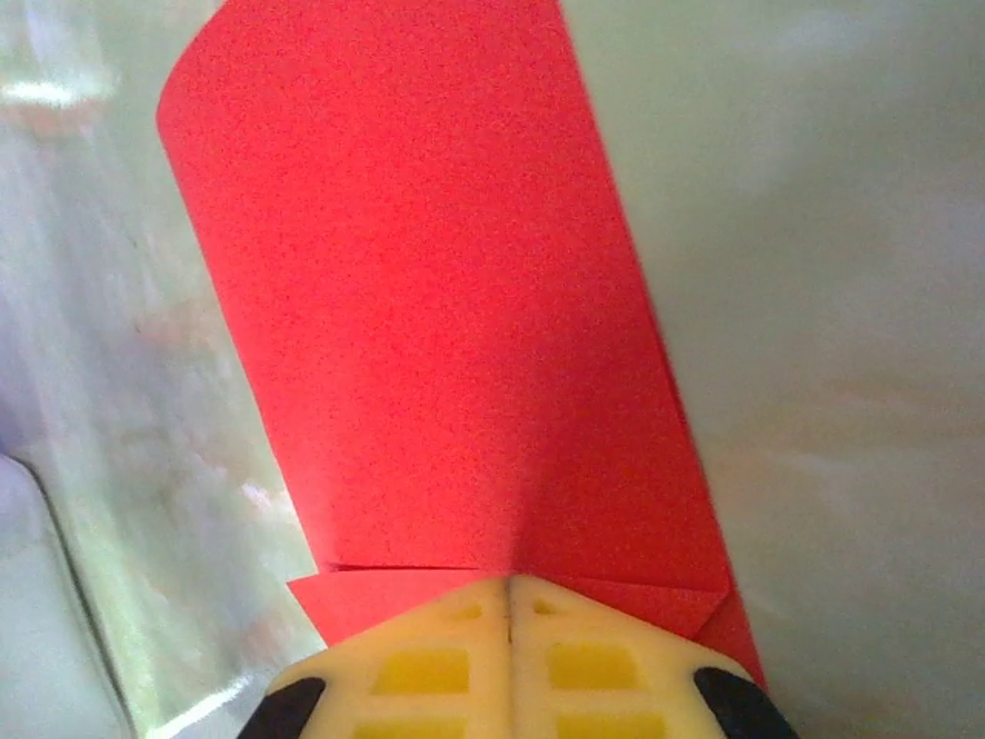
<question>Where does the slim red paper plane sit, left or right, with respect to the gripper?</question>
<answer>left</answer>
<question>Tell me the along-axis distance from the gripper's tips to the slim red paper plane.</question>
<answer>2.0 centimeters</answer>
